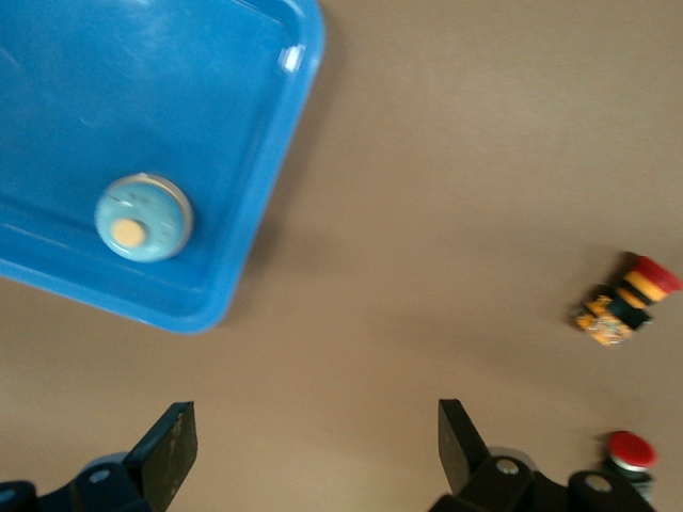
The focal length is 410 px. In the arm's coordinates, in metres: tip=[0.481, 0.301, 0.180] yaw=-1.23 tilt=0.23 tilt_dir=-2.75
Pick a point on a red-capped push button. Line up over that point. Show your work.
Red-capped push button: at (632, 452)
Spot straight below the gripper: (325, 252)
Error right in the image ~ 0.295 m
Error up in the image ~ -0.209 m
Image right, in the arm's axes = (cos(yaw), sin(yaw)) = (cos(-1.23), sin(-1.23)) = (0.334, -0.942)
Image up, in the arm's axes = (-sin(yaw), cos(yaw)) = (0.942, 0.334)
Move = error right * image right + error up * image up = 0.295 * (0.334, -0.942) + (-0.209) * (0.942, 0.334) = (-0.098, -0.348) m
Goal = tip + move = (0.481, 0.301) + (-0.098, -0.348) = (0.383, -0.047) m
Length of the move = sqrt((-0.098)**2 + (-0.348)**2) = 0.362 m
Lined up before the move (within 0.02 m)? 0.362 >= 0.02, so no
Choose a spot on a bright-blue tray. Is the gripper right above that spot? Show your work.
Bright-blue tray: at (186, 91)
Spot straight below the gripper: (325, 252)
Error right in the image ~ -0.094 m
Error up in the image ~ 0.125 m
Image right, in the arm's axes = (cos(yaw), sin(yaw)) = (cos(-1.23), sin(-1.23)) = (0.334, -0.942)
Image up, in the arm's axes = (-sin(yaw), cos(yaw)) = (0.942, 0.334)
Move = error right * image right + error up * image up = -0.094 * (0.334, -0.942) + 0.125 * (0.942, 0.334) = (0.086, 0.130) m
Goal = tip + move = (0.481, 0.301) + (0.086, 0.130) = (0.567, 0.431) m
Length of the move = sqrt(0.086**2 + 0.130**2) = 0.156 m
Lined up (within 0.02 m)? 0.156 >= 0.02, so no
